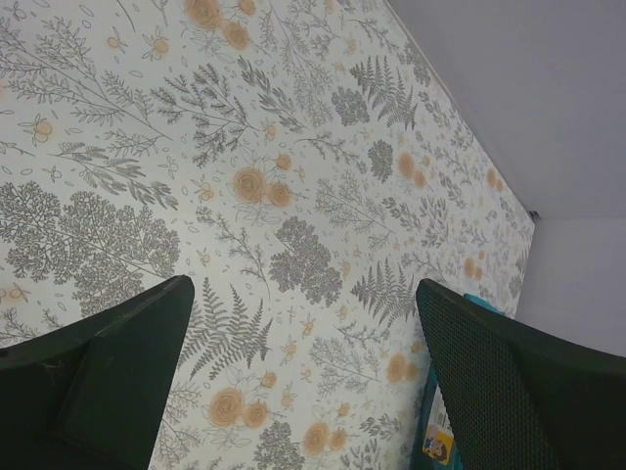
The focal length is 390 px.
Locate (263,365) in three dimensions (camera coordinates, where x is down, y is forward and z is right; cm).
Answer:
(14.3, 43.1, -4.7)

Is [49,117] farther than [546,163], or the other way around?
[546,163]

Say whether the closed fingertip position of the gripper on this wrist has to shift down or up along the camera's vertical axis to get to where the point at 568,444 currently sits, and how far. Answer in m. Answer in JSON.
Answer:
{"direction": "down", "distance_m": 0.017}

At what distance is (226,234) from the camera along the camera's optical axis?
401mm

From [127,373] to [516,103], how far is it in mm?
766

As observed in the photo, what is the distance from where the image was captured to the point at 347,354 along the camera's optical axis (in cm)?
51.7

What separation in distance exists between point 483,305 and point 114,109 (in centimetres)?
71.3

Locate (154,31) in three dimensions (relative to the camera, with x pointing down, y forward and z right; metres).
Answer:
(-0.192, 0.352, -0.140)

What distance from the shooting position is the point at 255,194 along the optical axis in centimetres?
42.4

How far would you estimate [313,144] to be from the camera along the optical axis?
0.477m

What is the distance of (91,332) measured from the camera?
0.088m

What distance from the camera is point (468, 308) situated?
107mm

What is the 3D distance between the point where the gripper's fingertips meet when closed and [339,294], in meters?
0.364

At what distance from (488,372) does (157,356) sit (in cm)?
9.3

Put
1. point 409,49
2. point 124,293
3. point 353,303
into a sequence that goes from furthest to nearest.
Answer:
point 409,49 → point 353,303 → point 124,293

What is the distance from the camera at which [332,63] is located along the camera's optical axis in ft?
1.629

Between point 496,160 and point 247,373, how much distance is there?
0.670 m

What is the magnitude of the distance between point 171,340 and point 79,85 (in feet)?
0.930

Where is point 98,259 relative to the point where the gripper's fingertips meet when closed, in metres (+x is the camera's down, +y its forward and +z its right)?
(0.000, 0.175, -0.175)

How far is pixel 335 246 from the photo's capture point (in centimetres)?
50.2

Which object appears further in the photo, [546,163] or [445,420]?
[546,163]

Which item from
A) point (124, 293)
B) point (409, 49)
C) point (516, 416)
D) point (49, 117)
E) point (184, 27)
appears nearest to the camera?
point (516, 416)

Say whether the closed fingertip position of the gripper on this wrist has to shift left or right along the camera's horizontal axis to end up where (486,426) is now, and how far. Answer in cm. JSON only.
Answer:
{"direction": "right", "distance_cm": 4.5}

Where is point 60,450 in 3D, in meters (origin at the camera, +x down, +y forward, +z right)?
(0.041, 0.073, -0.047)

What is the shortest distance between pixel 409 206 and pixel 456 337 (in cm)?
51.3

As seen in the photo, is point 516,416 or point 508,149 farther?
point 508,149

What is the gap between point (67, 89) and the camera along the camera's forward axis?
308 millimetres
